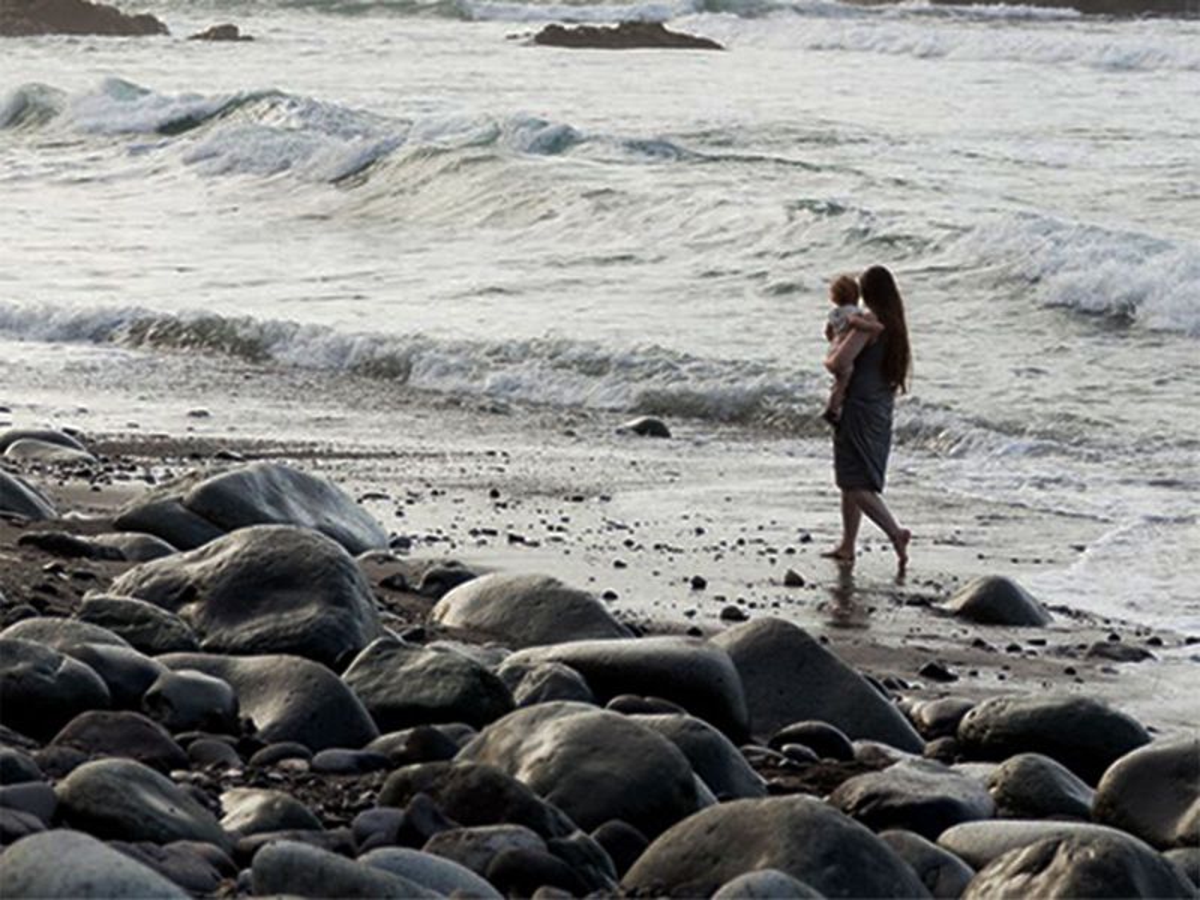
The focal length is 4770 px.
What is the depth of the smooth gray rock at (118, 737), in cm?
1053.3
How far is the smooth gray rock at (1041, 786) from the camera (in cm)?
1208.6
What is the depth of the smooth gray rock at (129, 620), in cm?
1273.8
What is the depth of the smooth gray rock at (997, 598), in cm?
1772.6
